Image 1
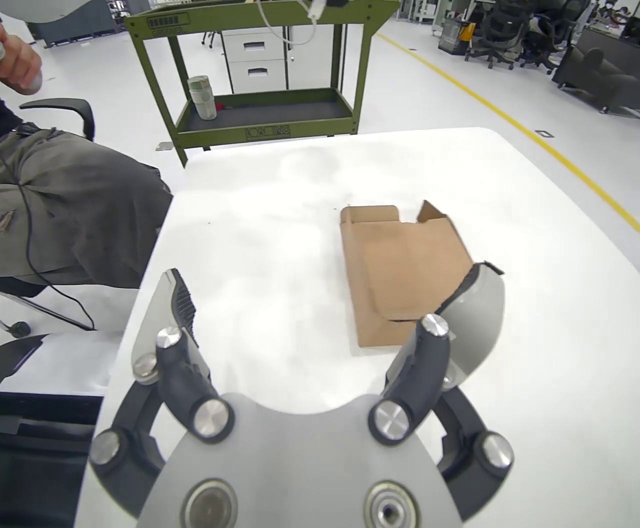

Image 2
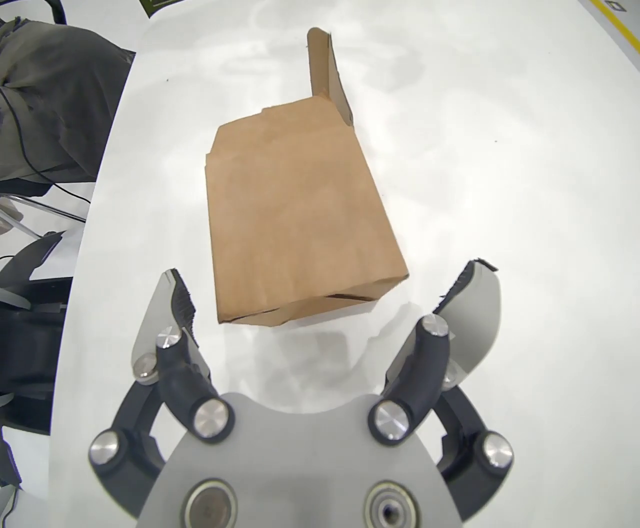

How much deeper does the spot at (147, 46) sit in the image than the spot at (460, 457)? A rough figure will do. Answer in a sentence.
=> The gap is 262 mm.
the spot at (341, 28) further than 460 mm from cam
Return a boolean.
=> False
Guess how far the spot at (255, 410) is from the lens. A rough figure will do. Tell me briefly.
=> Roughly 60 mm.
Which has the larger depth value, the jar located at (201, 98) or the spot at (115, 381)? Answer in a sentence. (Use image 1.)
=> It's the jar located at (201, 98).
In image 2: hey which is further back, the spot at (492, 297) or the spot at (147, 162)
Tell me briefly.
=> Farther: the spot at (147, 162)
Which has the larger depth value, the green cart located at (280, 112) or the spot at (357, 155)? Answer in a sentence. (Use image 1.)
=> My answer is the green cart located at (280, 112).
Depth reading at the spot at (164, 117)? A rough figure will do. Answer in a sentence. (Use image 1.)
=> I'd say 734 mm.
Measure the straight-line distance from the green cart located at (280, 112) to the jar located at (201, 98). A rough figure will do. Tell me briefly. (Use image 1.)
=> Somewhere around 292 mm.
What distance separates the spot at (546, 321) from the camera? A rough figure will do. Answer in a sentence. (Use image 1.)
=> That's 221 mm.
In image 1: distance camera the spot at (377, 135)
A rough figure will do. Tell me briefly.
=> Somewhere near 456 mm.
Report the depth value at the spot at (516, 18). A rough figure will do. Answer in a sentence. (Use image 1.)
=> The camera is 2471 mm from the spot at (516, 18).
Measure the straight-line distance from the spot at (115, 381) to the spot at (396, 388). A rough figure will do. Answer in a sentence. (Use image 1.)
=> That's roughly 265 mm.
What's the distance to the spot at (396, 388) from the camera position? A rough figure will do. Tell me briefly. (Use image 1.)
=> Roughly 66 mm.
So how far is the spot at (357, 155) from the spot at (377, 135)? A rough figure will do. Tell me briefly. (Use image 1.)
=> Estimated: 86 mm.
